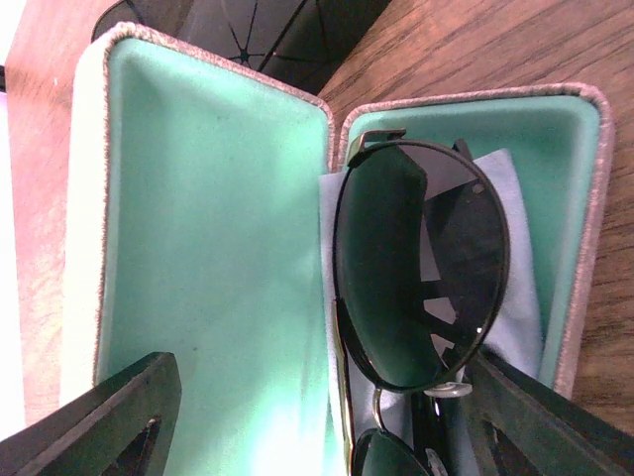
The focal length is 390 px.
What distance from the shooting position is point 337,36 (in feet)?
0.411

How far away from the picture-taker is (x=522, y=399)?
0.073 metres

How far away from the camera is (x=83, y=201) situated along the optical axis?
7.9 cm

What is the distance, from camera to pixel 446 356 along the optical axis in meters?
0.090

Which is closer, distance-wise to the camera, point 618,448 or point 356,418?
point 618,448

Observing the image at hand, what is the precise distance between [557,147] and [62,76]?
0.428 meters

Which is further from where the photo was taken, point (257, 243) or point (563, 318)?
point (257, 243)

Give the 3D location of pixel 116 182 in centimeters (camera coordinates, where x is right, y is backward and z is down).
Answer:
(-4.1, -7.9, -1.1)

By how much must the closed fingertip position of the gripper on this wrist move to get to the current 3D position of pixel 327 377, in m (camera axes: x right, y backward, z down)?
(0.002, -0.030, 0.011)

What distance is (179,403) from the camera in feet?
0.313

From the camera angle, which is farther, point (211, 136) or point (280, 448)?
point (280, 448)

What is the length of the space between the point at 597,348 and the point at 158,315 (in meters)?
0.102

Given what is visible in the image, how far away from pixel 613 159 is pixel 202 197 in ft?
0.314

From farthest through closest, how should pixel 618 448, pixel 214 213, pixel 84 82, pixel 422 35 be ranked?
pixel 422 35 → pixel 214 213 → pixel 84 82 → pixel 618 448

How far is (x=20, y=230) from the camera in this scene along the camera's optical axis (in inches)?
18.93

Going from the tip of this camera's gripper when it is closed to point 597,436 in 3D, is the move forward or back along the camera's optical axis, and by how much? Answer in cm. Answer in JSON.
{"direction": "back", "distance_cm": 3.7}

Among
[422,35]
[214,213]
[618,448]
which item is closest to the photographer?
[618,448]

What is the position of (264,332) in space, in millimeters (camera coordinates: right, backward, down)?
(-15, -111, 27)

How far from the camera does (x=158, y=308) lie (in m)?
0.090

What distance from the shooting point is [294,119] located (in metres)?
0.112

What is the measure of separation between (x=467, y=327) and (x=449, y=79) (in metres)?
0.071

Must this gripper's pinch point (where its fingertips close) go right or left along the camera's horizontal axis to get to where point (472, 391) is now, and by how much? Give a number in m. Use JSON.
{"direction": "right", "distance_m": 0.035}

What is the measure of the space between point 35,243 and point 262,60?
435 millimetres

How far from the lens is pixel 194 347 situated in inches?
3.83

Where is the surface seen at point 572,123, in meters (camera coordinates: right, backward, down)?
(0.057, -0.085, -0.025)

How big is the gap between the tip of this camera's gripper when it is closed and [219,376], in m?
0.028

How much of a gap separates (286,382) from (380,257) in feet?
0.159
